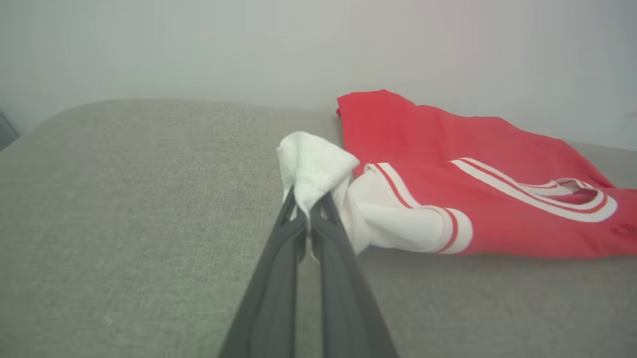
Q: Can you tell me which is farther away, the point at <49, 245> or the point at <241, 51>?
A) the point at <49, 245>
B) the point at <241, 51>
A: B
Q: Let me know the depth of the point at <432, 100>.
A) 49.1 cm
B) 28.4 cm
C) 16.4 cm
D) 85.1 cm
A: A
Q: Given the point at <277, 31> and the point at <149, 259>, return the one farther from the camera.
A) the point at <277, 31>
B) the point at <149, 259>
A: A
